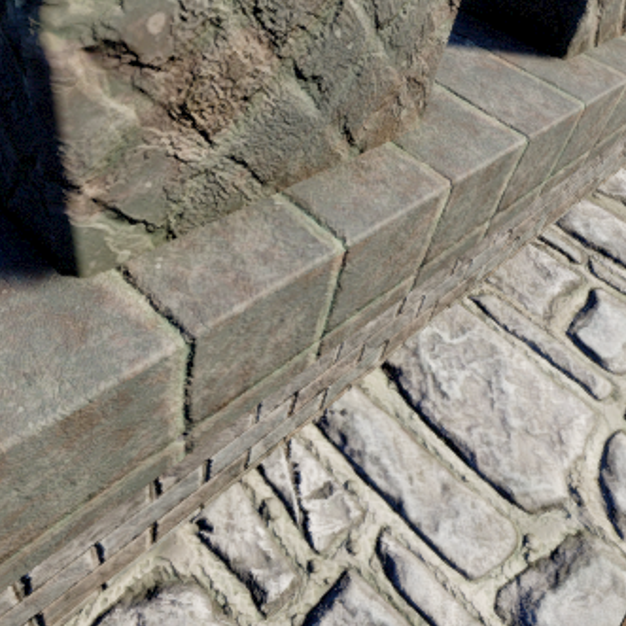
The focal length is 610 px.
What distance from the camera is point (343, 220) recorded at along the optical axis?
5.61ft

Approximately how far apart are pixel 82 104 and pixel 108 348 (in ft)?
1.64

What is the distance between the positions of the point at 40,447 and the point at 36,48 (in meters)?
0.73

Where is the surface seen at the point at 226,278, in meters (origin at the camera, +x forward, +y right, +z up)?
(1.49, -0.21, 0.09)

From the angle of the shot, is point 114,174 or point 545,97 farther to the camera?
point 545,97

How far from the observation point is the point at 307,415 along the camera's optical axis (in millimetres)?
2376

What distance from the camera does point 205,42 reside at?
47.4 inches

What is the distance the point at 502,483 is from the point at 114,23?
83.4 inches

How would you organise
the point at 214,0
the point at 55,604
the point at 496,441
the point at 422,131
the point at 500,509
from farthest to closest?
the point at 496,441 → the point at 500,509 → the point at 422,131 → the point at 55,604 → the point at 214,0

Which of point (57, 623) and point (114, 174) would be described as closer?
point (114, 174)

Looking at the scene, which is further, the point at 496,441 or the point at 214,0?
the point at 496,441

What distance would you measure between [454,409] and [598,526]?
0.69 meters

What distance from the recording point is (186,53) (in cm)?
119

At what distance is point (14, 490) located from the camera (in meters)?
1.25

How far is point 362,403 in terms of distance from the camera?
256 centimetres

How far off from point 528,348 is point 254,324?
1823mm

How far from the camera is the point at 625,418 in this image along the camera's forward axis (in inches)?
107

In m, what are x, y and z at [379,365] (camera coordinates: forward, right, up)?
(2.70, 0.30, -0.22)

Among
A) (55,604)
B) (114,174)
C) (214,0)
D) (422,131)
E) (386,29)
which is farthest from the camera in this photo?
(422,131)

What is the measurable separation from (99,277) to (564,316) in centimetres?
246

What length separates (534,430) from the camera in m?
2.61

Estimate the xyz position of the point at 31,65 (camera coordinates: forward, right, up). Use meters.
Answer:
(1.03, -0.48, 0.43)

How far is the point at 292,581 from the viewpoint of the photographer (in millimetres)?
2074
